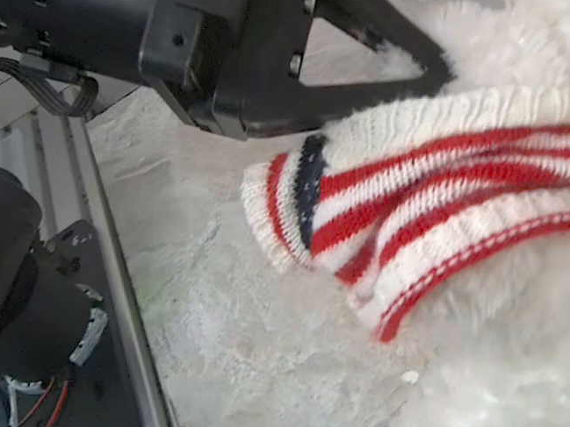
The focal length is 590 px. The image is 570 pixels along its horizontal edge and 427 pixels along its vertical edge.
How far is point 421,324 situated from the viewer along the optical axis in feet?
0.651

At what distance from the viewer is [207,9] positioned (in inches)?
6.77

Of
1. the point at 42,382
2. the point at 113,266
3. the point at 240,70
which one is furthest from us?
the point at 113,266

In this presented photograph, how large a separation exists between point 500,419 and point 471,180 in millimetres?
75

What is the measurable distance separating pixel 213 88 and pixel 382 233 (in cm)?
7.1

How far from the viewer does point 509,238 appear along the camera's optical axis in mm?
179

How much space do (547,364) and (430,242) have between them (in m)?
0.056

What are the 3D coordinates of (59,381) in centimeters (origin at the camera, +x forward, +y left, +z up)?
(44.1, 13.7, -9.7)

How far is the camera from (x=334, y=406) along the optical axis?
1.159ft

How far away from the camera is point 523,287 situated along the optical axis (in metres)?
0.188

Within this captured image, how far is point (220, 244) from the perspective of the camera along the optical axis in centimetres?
46.5

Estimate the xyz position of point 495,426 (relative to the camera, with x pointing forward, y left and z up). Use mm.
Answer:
(196, -71, -66)

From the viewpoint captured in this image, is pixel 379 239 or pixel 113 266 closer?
pixel 379 239

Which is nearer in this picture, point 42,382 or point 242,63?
point 242,63

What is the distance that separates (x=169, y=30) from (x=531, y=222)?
121mm

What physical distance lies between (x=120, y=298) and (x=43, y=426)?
0.087 meters

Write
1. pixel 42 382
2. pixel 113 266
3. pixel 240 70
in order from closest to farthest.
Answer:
1. pixel 240 70
2. pixel 42 382
3. pixel 113 266

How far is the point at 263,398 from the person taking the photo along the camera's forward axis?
379 millimetres

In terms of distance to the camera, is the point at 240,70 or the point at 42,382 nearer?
the point at 240,70

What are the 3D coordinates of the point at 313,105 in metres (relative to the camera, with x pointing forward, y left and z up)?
(0.201, -0.010, 0.034)

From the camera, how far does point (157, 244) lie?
19.55 inches

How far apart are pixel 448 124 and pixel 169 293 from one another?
0.308 metres

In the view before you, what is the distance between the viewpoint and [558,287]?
18.8 centimetres
